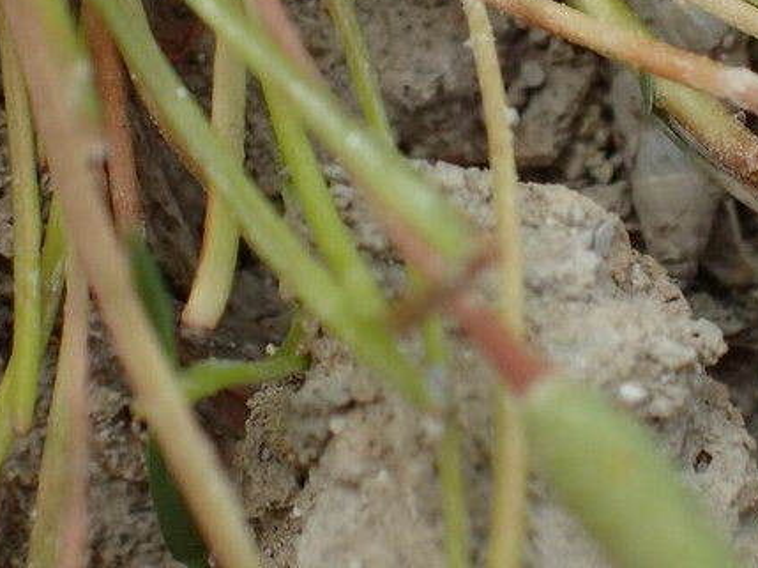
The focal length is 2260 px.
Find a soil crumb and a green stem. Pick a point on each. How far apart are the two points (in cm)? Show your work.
Soil crumb: pixel (587, 324), depth ≈ 7.9 cm
Green stem: pixel (280, 105), depth ≈ 8.1 cm
Difference across the image ≈ 1.3 cm
Depth difference = 8.1 - 7.9 = 0.2 cm
Straight-line distance = sqrt(difference across the image^2 + depth difference^2) = sqrt(1.3^2 + 0.2^2) = 1.3 cm
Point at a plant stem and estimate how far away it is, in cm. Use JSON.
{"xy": [22, 227], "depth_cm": 8.3}
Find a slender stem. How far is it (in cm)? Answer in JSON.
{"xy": [665, 57], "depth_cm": 7.9}
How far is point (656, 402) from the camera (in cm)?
7.9
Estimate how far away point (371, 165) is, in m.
0.07
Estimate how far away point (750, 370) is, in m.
0.10
